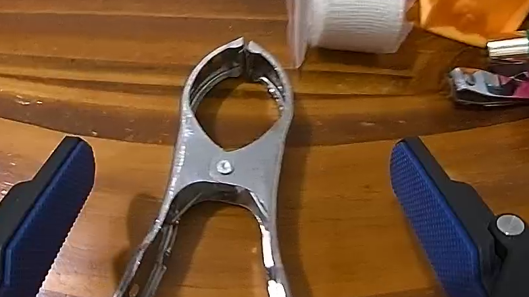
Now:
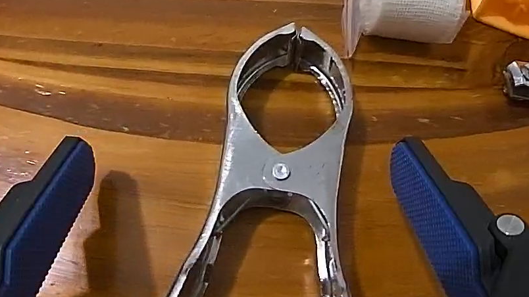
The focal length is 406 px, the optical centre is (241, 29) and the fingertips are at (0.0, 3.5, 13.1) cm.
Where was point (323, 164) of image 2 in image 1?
[262, 162]
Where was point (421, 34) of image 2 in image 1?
[365, 45]
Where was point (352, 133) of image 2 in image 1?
[293, 135]
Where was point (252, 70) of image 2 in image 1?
[207, 81]
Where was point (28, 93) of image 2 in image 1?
[10, 103]
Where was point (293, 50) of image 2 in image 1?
[244, 62]
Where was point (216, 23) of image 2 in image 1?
[177, 39]
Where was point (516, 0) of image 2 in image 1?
[462, 11]
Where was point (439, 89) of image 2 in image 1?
[384, 95]
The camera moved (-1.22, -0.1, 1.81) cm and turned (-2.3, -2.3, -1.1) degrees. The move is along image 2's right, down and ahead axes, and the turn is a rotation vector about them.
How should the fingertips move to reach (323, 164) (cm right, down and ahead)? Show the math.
In image 1: (262, 162)
Lens distortion: too large to triangulate
Estimated depth ≈ 11.1 cm
Right of the camera ≈ 2.4 cm
Down from the camera ≈ 3.9 cm
From the fingertips = (right, down, depth) - fingertips = (2.4, 3.9, 11.1) - (0.0, 3.5, 13.1) = (2.4, 0.4, -2.0) cm
Between the fingers? maybe
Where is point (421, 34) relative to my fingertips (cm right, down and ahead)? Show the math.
In image 1: (365, 45)
Lens distortion: too large to triangulate
Estimated depth ≈ 15.7 cm
Right of the camera ≈ 7.5 cm
Down from the camera ≈ 0.2 cm
From the fingertips = (right, down, depth) - fingertips = (7.5, 0.2, 15.7) - (0.0, 3.5, 13.1) = (7.5, -3.3, 2.6) cm
Between the fingers? no
